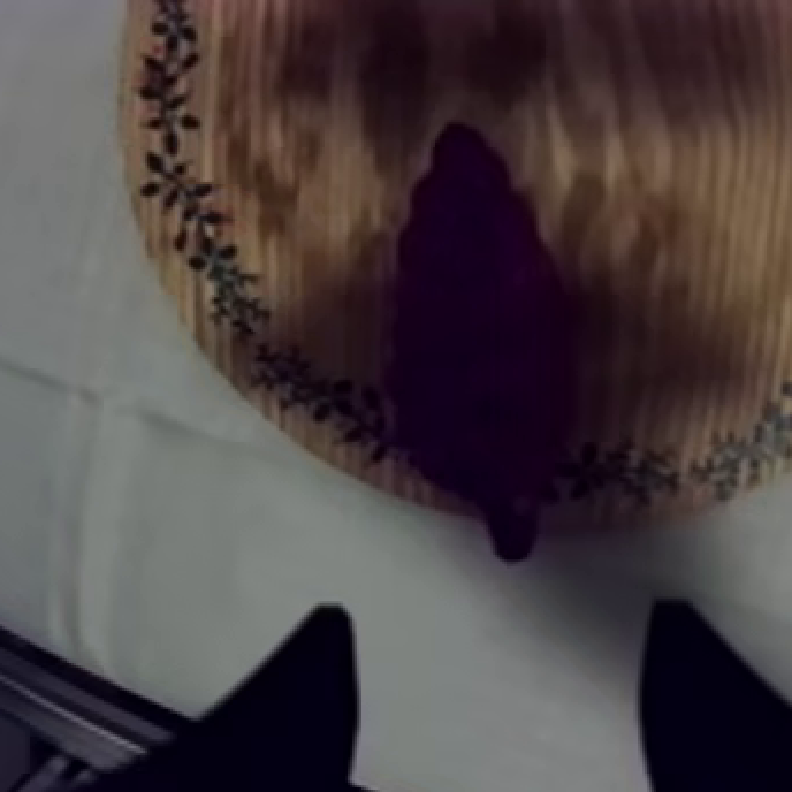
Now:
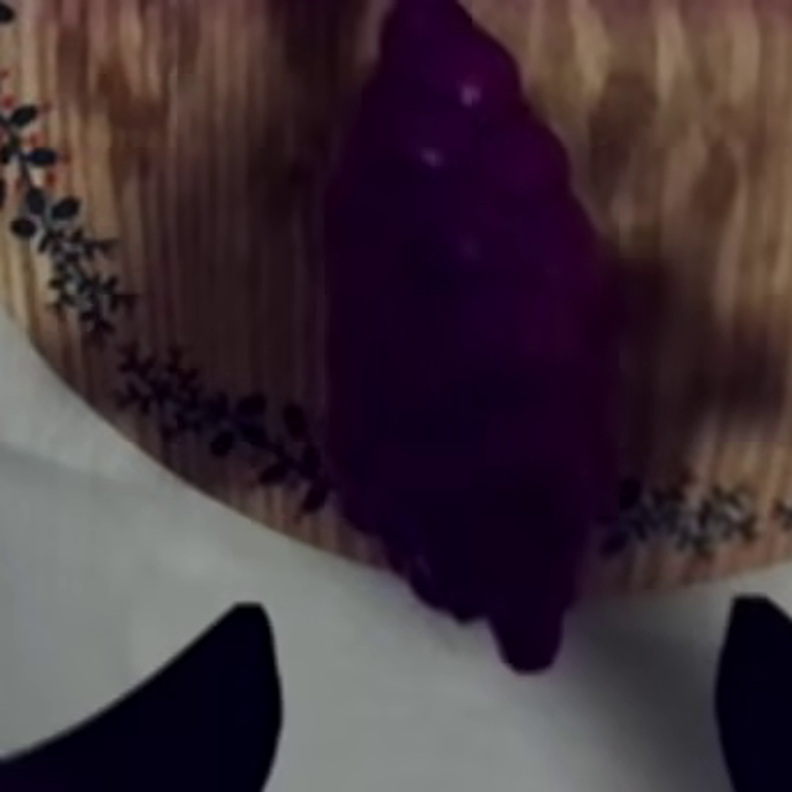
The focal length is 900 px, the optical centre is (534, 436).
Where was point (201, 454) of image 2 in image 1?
[306, 420]
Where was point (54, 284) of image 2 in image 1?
[215, 301]
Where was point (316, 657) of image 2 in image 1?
[373, 582]
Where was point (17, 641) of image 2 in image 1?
[148, 571]
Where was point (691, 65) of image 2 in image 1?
[628, 170]
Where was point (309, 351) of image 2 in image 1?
[383, 352]
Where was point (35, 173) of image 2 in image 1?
[208, 228]
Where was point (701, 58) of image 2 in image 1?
[634, 165]
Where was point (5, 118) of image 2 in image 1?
[190, 190]
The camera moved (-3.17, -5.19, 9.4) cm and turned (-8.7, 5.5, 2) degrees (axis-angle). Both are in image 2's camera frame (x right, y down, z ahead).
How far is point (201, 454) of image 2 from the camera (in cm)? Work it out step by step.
In image 1: (306, 420)
Lens distortion: too large to triangulate
Depth ≈ 19.9 cm
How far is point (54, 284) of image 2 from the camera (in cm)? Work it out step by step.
In image 1: (215, 301)
Lens distortion: too large to triangulate
Depth ≈ 18.4 cm
